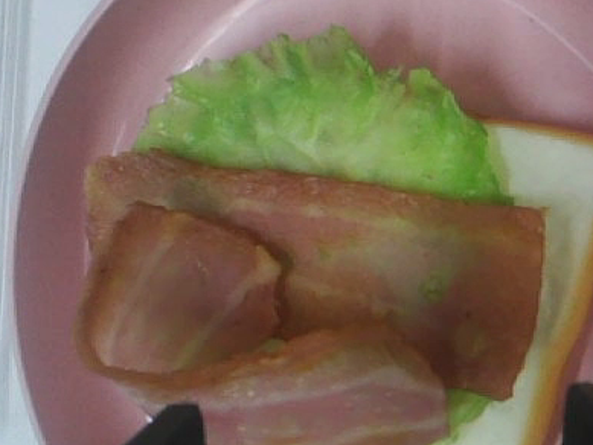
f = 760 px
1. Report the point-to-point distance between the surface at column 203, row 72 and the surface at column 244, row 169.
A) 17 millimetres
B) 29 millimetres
B
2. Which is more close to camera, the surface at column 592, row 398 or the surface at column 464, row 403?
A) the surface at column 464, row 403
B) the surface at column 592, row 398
B
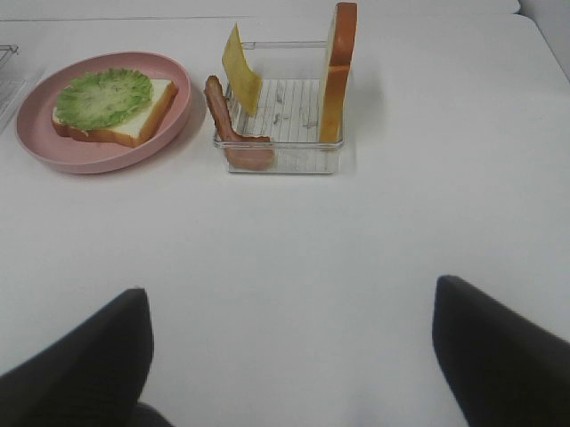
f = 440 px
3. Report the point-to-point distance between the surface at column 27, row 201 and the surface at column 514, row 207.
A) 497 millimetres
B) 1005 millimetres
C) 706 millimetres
A
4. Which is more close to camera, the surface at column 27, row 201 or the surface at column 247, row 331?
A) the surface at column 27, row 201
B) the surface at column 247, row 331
B
